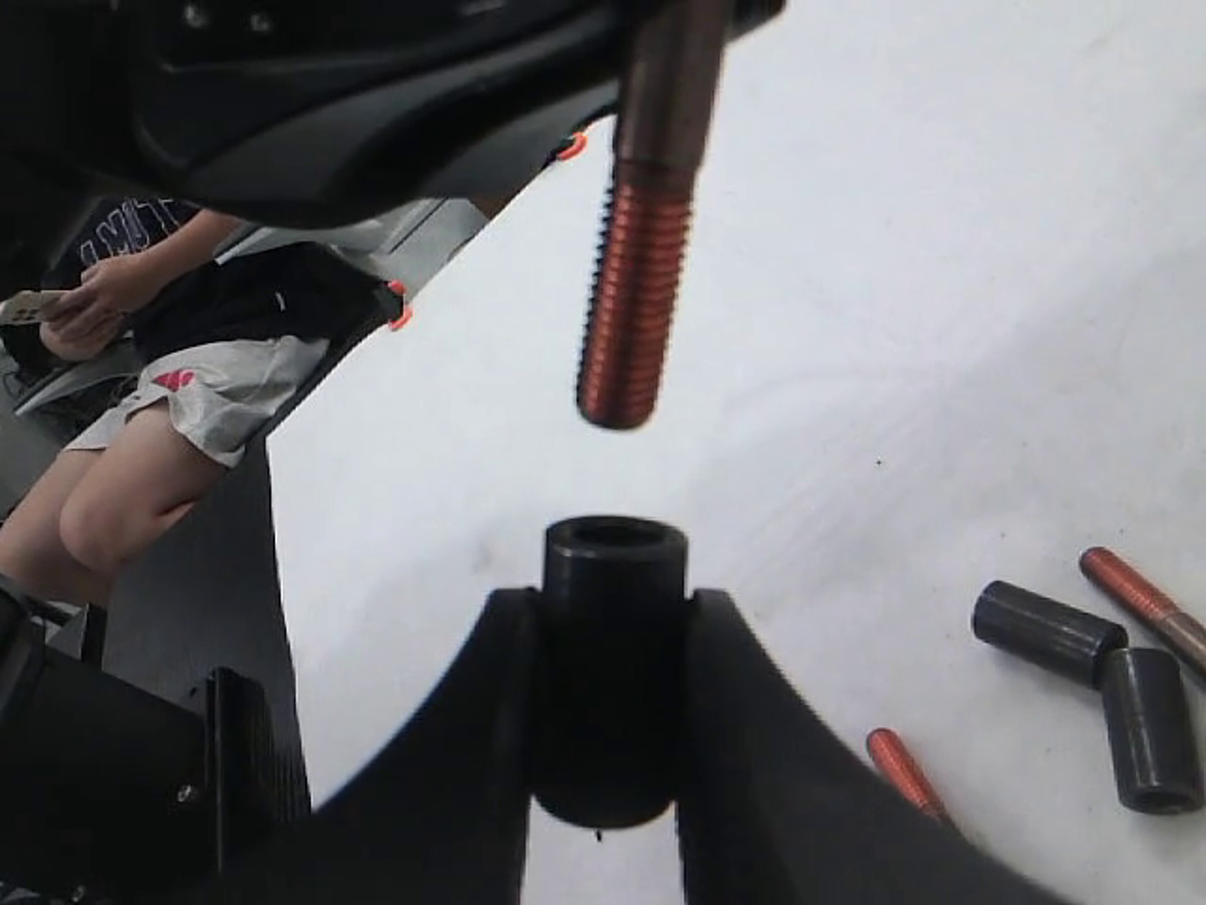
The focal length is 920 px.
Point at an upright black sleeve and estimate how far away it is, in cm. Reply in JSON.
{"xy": [615, 651], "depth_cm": 10.7}
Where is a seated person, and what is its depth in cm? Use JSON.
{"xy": [170, 359], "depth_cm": 142.7}
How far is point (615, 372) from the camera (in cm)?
9.9
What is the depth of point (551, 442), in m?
0.449
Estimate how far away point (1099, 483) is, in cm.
26.9
